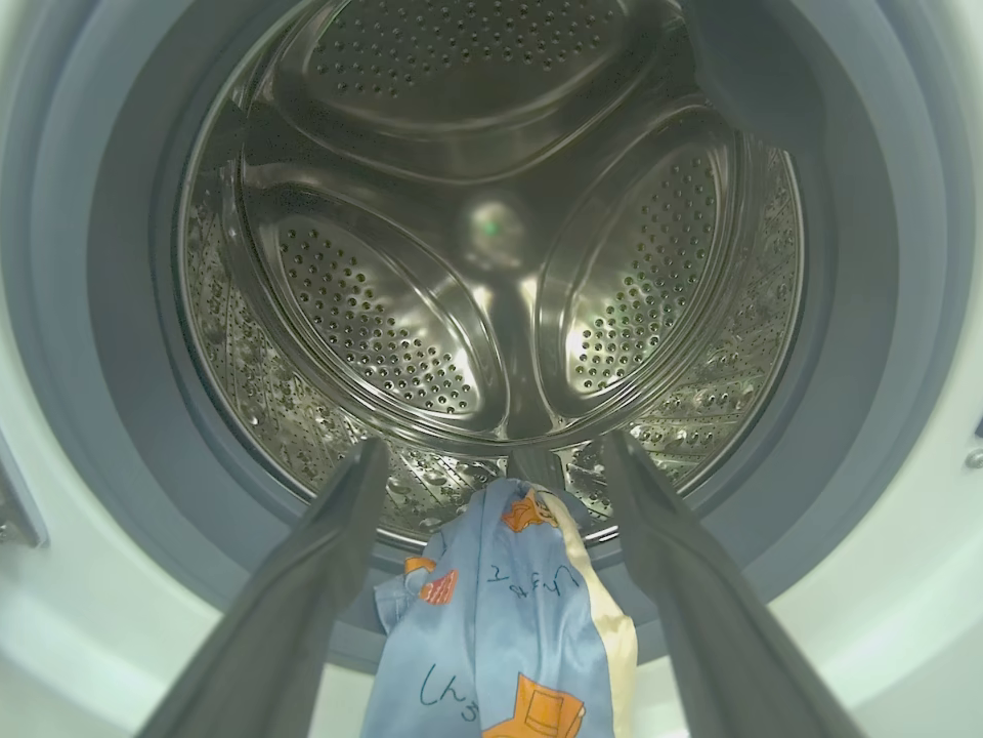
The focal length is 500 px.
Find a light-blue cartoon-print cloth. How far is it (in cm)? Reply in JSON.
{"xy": [507, 664], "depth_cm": 22.6}
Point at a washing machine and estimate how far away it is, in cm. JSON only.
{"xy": [266, 229], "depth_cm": 49.7}
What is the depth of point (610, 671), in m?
0.23
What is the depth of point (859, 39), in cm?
13.2
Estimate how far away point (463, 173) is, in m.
0.48
